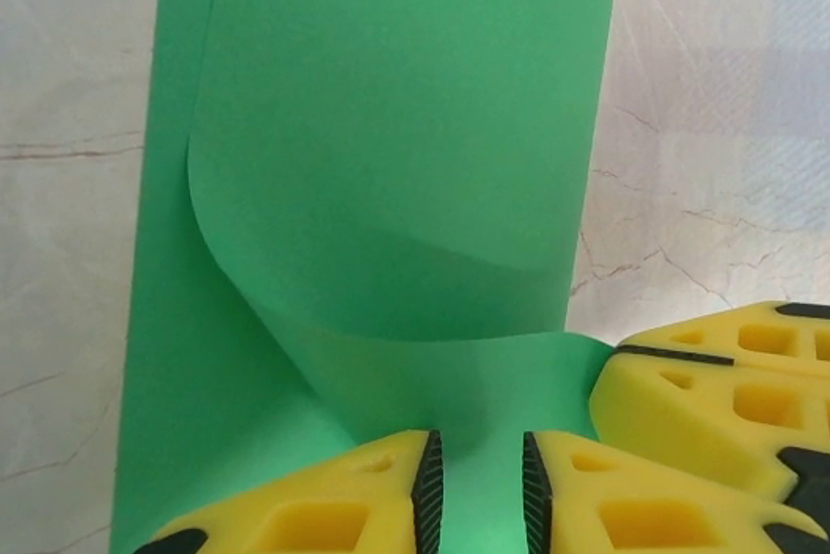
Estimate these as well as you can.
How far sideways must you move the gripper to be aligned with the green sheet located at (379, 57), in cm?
left 1.7

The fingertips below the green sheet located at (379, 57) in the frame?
yes

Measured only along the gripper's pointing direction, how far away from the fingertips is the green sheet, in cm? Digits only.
3.6

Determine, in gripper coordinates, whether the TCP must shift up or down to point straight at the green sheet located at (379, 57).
up

